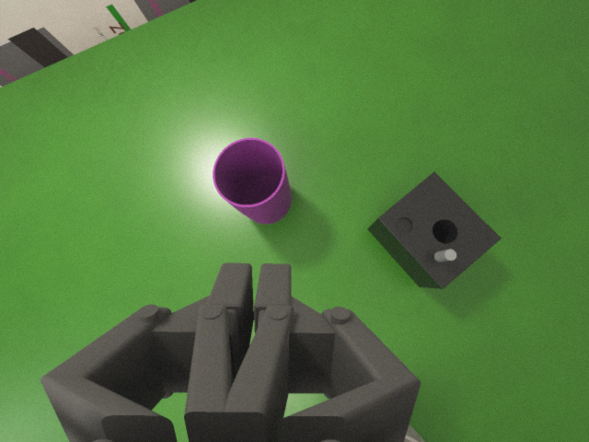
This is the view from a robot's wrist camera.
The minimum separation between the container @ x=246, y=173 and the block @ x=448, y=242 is 8.7 cm.
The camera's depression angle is 78°.
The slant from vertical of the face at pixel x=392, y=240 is 1°.
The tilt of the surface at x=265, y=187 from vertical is 90°.
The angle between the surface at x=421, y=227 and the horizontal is 0°.
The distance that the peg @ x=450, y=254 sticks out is 2.2 cm.
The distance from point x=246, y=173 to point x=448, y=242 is 21.1 cm.
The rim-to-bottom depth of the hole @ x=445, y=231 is 3.2 cm.
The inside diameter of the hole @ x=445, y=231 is 2.2 cm.
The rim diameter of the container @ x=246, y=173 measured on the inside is 5.9 cm.
